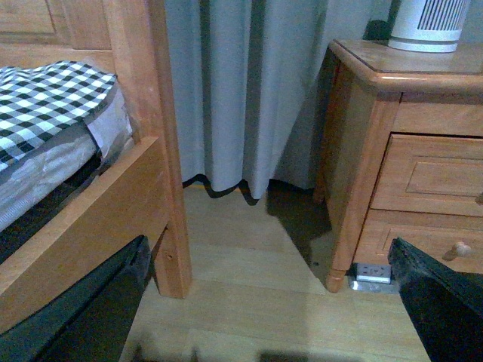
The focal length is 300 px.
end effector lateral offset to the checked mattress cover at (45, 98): left: 217 mm
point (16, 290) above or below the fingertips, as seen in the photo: below
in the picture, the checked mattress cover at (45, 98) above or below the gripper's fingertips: above
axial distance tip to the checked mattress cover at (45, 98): 245 mm
